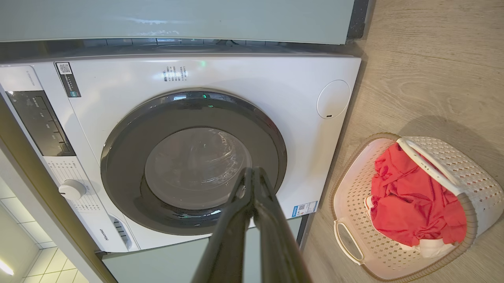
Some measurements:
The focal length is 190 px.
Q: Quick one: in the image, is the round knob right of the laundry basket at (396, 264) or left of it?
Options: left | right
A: left
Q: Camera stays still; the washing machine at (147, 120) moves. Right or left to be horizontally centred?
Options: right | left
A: right
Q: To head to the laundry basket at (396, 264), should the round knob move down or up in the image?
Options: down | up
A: down
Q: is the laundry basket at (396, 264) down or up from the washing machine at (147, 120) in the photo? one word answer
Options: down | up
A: down
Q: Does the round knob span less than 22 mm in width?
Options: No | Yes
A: No
